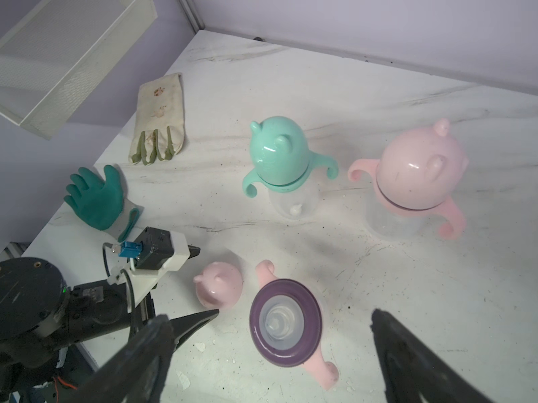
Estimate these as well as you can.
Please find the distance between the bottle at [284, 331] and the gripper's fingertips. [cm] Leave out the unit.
10.9

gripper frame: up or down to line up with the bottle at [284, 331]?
down

